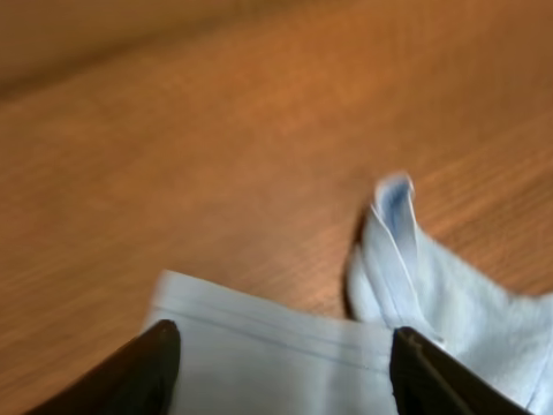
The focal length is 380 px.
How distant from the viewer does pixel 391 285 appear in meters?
0.158

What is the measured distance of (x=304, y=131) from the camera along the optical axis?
191mm

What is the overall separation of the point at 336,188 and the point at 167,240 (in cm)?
8.2

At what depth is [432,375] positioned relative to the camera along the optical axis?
0.223ft

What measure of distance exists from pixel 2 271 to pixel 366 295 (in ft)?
0.516

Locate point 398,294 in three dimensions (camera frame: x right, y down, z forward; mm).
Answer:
(51, 37, 156)

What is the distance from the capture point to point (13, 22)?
20.9 centimetres

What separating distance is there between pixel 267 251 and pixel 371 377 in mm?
66

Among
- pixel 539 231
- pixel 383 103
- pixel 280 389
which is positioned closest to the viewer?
pixel 280 389

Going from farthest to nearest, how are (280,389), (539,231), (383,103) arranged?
(383,103), (539,231), (280,389)

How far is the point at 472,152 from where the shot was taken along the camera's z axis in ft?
0.609

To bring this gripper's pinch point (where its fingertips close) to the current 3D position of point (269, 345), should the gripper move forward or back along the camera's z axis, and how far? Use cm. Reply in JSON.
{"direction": "forward", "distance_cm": 5.6}

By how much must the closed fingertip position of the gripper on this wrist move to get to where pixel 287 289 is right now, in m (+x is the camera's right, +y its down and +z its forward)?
(0.003, 0.001, 0.065)

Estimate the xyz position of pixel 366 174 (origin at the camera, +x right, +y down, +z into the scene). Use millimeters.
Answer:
(44, -16, 181)

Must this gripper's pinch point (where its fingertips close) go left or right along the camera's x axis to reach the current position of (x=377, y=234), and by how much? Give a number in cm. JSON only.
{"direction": "right", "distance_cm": 4.3}

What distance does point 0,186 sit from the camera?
0.180m

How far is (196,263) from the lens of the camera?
0.165 metres

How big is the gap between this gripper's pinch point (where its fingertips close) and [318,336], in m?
0.062

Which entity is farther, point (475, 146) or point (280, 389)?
point (475, 146)

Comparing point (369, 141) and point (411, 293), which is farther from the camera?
point (369, 141)

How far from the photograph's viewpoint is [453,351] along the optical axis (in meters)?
0.149

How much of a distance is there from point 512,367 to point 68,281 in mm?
188

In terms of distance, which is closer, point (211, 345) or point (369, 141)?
point (211, 345)

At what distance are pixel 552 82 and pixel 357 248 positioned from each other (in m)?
0.152

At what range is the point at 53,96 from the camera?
0.200 m

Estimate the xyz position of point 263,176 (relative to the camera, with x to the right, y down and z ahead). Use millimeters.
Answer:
(-6, -15, 181)

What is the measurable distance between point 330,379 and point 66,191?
14.6 centimetres
